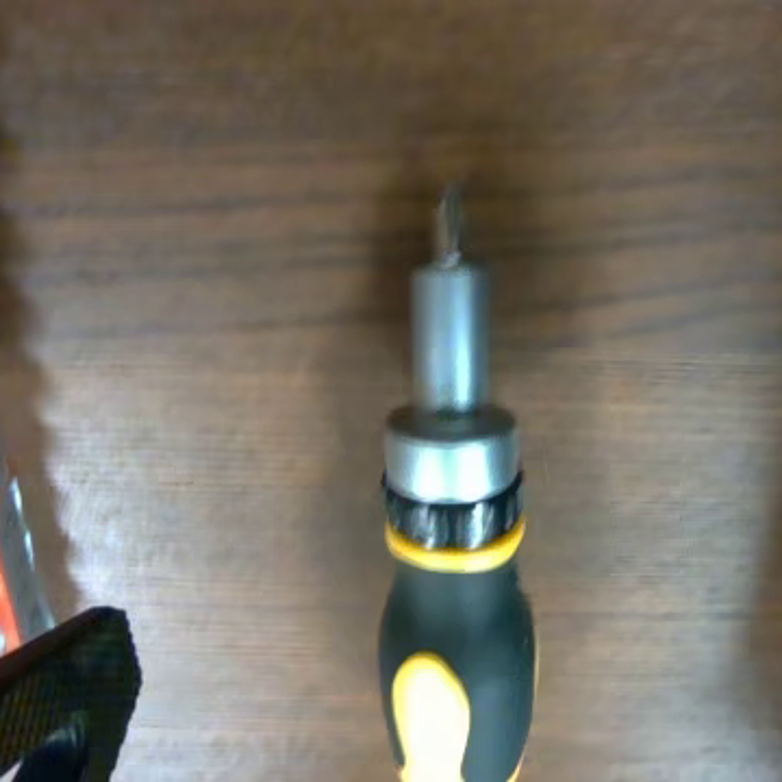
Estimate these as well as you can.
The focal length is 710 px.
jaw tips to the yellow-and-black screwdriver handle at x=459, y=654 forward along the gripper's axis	0.017 meters.
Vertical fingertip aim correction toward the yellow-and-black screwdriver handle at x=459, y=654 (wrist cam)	Down.
